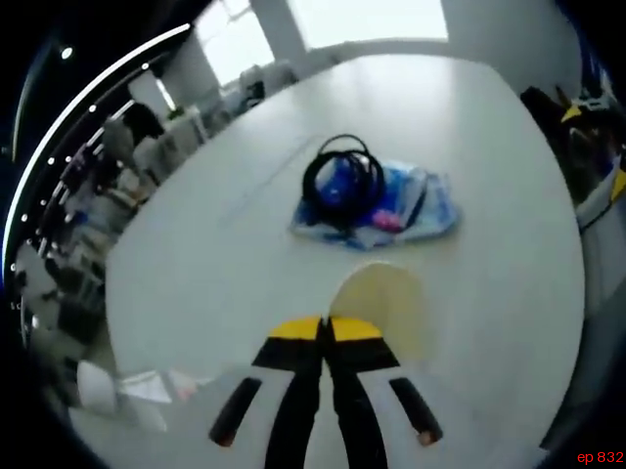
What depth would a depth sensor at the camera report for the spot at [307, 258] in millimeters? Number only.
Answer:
248
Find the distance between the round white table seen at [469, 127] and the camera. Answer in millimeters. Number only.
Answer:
324
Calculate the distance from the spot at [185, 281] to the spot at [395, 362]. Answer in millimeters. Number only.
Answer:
340
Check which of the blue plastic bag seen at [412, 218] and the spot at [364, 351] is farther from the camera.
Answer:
blue plastic bag seen at [412, 218]
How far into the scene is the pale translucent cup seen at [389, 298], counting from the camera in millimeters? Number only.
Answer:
111
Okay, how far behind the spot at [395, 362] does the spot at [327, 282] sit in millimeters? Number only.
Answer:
159
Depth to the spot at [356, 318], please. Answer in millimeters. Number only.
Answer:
106
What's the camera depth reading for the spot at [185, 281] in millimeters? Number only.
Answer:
284
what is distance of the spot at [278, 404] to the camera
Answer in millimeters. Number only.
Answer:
45
